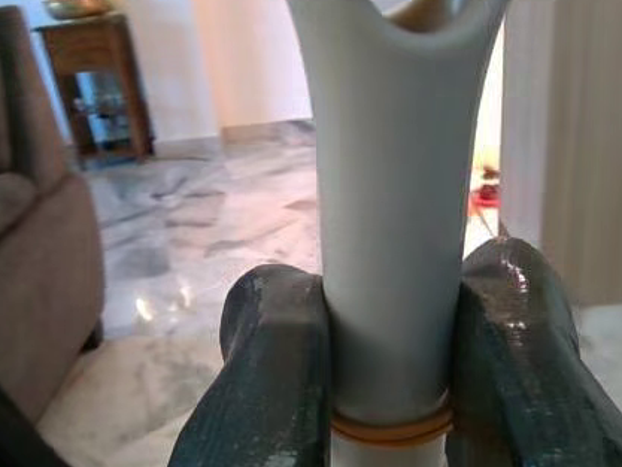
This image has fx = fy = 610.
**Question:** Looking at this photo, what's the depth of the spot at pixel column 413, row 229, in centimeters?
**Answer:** It's roughly 7.8 centimeters from the lens.

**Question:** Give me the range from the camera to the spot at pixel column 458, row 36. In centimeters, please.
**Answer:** 6.9 centimeters from the camera.

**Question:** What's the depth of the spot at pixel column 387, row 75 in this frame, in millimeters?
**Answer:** Approximately 67 millimeters.

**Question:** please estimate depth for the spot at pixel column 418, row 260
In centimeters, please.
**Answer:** Approximately 8.0 centimeters.

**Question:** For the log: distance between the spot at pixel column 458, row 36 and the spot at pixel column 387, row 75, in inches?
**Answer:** Looks like 0.4 inches.

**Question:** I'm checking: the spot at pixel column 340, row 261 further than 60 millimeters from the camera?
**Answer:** Yes.

